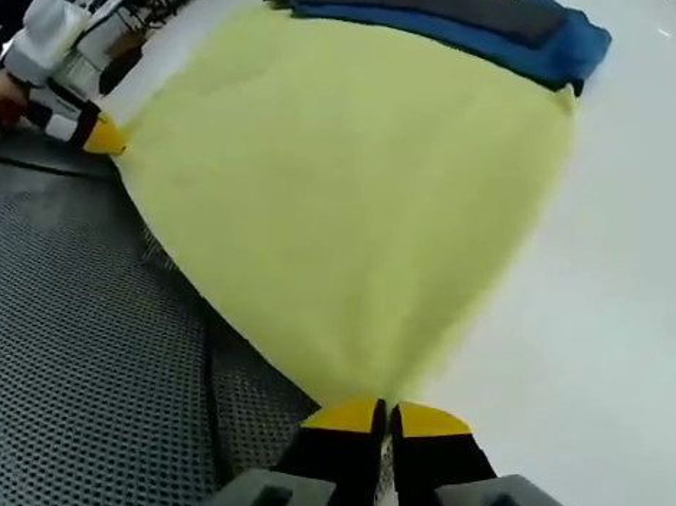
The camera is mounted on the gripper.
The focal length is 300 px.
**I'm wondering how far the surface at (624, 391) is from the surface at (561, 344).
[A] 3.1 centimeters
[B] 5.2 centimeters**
B

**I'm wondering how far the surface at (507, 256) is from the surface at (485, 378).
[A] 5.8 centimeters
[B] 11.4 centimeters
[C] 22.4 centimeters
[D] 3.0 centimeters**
A

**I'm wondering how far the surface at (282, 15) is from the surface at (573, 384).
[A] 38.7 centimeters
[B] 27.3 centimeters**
A

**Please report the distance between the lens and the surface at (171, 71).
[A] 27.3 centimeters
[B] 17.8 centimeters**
A

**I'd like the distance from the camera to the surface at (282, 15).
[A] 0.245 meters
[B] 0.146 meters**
A

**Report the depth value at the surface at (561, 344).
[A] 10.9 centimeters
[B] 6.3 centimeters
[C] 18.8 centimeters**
A

